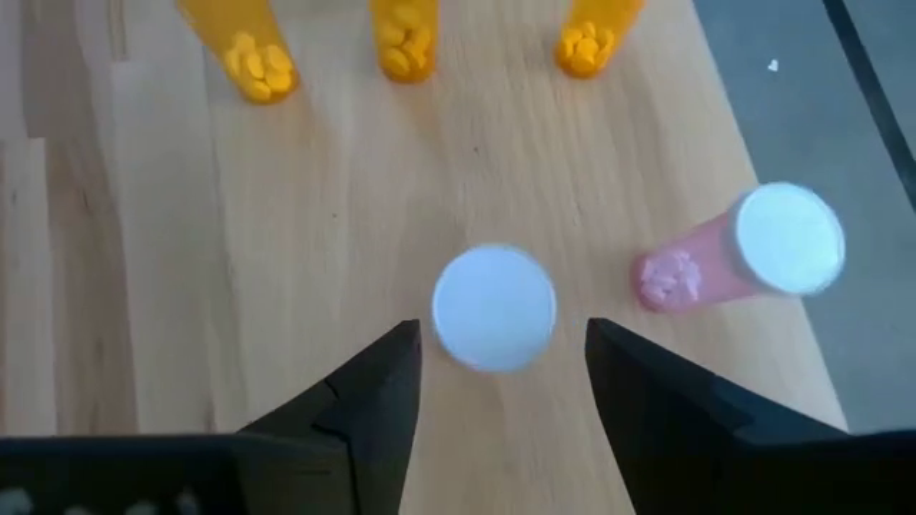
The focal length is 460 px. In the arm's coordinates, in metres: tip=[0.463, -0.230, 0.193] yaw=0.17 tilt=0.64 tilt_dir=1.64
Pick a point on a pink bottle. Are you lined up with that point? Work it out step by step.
Pink bottle: pixel (767, 249)
Where the gripper would land if lowered vertically: (488, 351)
Offset right in the image ≈ 0.055 m
Offset up in the image ≈ 0.019 m
Image right, in the arm's axes = (cos(yaw), sin(yaw)) = (cos(0.17), sin(0.17)) = (0.986, 0.169)
Image up, in the arm's axes = (-sin(yaw), cos(yaw)) = (-0.169, 0.986)
Move = offset right * image right + offset up * image up = 0.055 * (0.986, 0.169) + 0.019 * (-0.169, 0.986) = (0.051, 0.028) m
New position = tip + move = (0.463, -0.230) + (0.051, 0.028) = (0.514, -0.202) m
Distance to move = sqrt(0.051^2 + 0.028^2) = 0.058 m
Lined up (within 0.02 m)? 0.058 >= 0.02, so no
